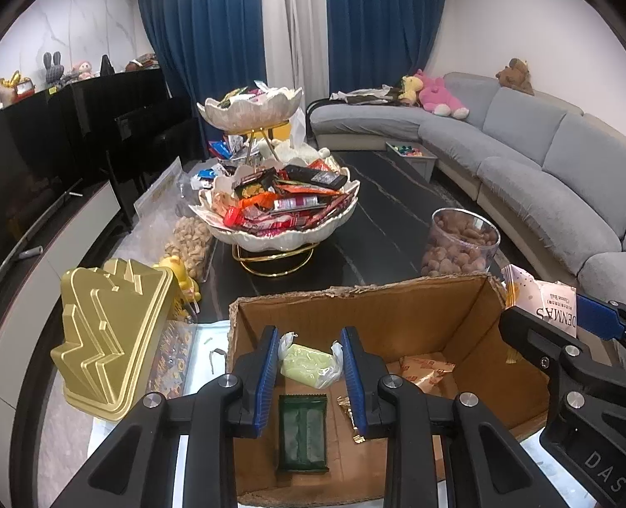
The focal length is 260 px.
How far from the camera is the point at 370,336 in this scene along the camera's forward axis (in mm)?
234

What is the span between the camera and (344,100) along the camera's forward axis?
1724mm

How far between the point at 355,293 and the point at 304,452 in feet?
0.556

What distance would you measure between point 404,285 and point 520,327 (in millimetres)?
113

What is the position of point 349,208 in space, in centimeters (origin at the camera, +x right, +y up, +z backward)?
(5.3, 6.7, -37.1)

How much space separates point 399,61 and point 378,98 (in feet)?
2.592

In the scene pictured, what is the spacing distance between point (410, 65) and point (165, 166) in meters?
2.397

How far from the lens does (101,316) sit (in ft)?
0.595

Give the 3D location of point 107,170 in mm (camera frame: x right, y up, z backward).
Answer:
(-1242, 530, -1127)

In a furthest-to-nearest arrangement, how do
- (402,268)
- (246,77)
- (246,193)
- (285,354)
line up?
(246,77) > (246,193) > (402,268) > (285,354)

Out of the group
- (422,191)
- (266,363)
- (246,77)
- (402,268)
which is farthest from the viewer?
(246,77)

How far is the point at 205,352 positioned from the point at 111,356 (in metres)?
0.148

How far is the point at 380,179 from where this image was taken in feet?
2.319

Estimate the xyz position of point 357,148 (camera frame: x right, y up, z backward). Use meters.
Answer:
(0.310, 0.740, -1.676)

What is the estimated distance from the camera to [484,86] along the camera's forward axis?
1.415 m

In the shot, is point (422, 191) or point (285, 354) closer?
point (285, 354)

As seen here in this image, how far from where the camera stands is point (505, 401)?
15.9 cm

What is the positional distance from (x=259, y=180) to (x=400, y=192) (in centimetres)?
37.2

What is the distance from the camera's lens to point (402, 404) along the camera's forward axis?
6.4cm

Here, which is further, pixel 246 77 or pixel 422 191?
pixel 246 77

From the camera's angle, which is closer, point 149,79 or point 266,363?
point 266,363

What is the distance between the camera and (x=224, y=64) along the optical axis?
1.737 m

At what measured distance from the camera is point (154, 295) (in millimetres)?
256
